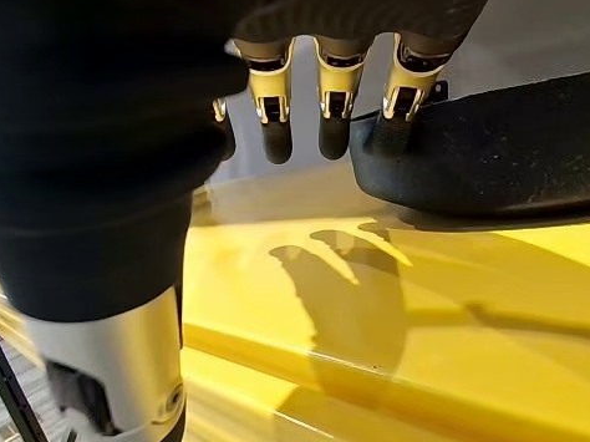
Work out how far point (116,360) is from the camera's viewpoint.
7.1 centimeters
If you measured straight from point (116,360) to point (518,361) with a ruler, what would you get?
7.8 centimeters
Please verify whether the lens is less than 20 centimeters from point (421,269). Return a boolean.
true
